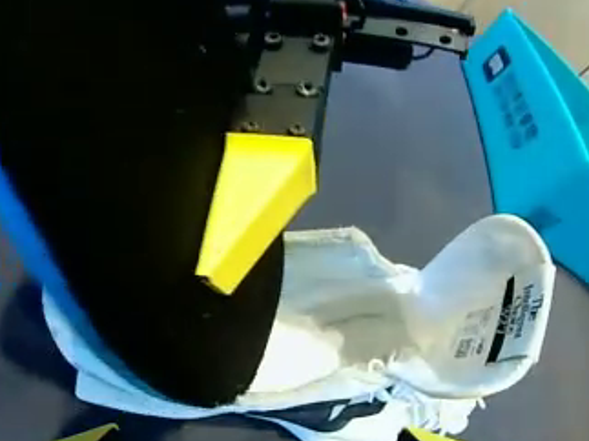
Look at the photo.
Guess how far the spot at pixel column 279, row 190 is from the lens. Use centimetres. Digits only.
9
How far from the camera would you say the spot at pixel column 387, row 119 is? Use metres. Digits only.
0.41
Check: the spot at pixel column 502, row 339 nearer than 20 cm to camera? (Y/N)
Y
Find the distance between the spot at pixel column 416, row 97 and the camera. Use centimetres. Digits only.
46
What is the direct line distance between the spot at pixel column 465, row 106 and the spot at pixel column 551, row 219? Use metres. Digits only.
0.22
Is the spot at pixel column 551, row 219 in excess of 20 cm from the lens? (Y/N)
Y
